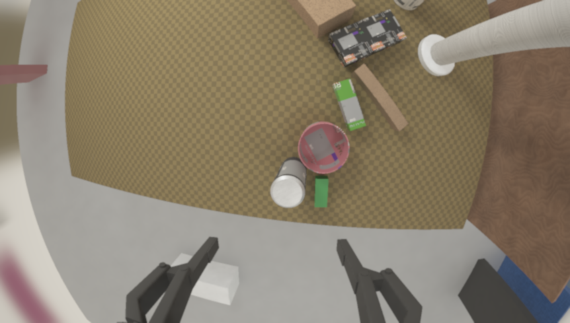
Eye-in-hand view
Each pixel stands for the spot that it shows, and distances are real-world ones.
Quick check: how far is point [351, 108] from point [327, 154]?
0.11 meters
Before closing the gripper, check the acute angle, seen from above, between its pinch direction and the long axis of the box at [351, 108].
70 degrees
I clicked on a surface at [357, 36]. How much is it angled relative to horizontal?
0 degrees
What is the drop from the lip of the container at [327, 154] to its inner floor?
0.05 meters
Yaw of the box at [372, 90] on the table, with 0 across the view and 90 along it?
49 degrees
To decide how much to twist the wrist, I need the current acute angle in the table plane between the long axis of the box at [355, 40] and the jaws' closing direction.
28 degrees
